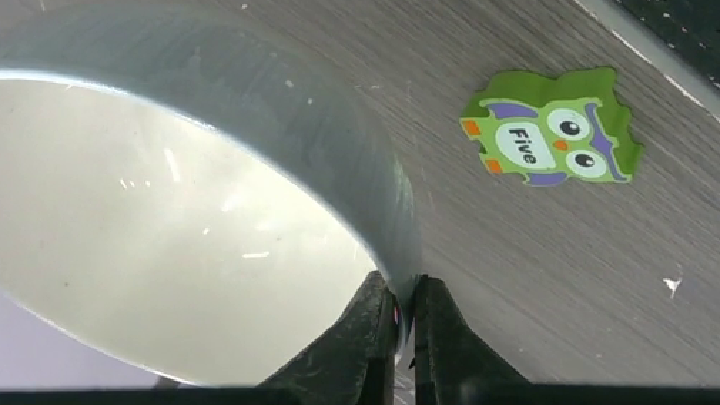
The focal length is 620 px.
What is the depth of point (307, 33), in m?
0.307
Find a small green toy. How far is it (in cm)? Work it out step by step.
Pixel: (548, 126)
Edges: (465, 131), (628, 124)
Span in pixels = sqrt((628 - 465)^2 + (131 - 124)^2) = 163 px
Actual span: about 7.0 cm
Distance from the camera = focal length * actual span / span in pixels = 620 * 7.0 / 163 = 26.6 cm
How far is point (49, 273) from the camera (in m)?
0.172
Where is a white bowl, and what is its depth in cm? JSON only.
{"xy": [146, 168], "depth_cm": 18.3}
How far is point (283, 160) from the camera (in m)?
0.105
